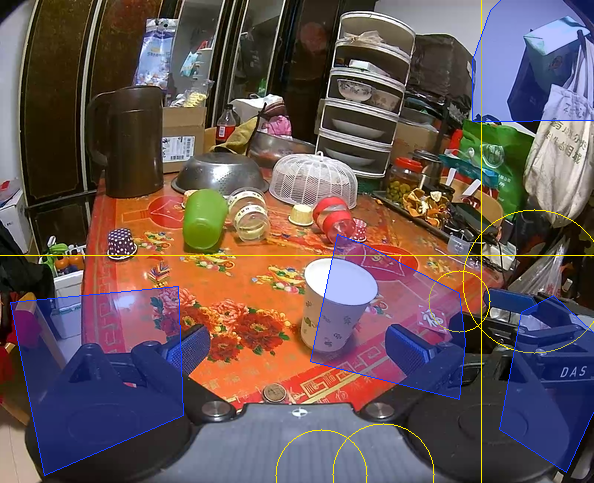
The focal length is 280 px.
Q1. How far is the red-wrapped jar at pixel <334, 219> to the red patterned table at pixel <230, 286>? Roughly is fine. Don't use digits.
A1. Twenty centimetres.

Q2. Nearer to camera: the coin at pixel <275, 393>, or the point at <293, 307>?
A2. The coin at pixel <275, 393>.

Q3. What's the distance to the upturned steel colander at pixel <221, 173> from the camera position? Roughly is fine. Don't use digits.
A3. Fifty-seven centimetres.

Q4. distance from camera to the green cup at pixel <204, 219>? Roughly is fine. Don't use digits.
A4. Thirty-six centimetres.

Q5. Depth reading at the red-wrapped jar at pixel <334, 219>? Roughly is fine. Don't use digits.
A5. Forty-four centimetres.

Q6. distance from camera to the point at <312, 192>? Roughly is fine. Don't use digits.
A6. Fifty-seven centimetres.

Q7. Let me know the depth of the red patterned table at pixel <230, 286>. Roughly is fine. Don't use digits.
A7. Thirty-three centimetres.

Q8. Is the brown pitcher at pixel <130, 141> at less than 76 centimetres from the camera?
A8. Yes.

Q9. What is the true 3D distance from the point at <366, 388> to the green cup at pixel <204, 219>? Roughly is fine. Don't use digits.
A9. Twenty-nine centimetres.

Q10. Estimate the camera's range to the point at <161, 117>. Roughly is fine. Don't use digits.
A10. Fifty centimetres.

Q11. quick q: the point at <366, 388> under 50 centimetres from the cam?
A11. Yes.

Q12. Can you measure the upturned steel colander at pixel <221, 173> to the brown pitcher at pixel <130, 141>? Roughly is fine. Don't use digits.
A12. Twenty-two centimetres.

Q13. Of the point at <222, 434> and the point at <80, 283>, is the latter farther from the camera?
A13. Yes.

